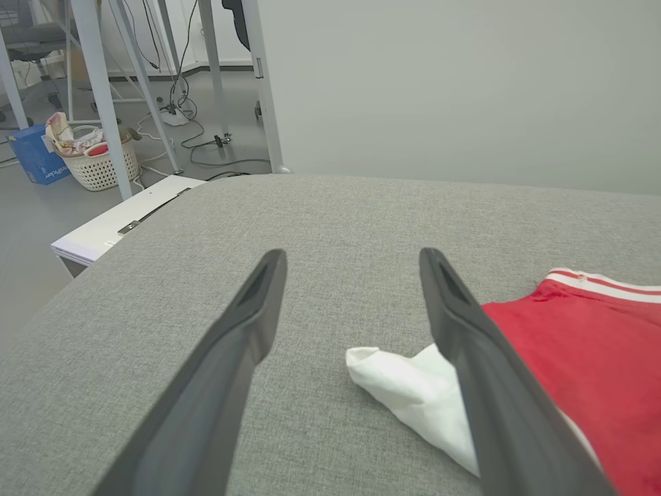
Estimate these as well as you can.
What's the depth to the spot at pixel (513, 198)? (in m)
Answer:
0.349 m
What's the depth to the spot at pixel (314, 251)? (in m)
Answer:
0.290 m
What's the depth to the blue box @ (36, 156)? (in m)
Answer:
1.241 m
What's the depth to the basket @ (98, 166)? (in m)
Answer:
1.192 m
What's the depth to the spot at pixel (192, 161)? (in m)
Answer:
1.399 m
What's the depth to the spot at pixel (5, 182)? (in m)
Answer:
1.418 m
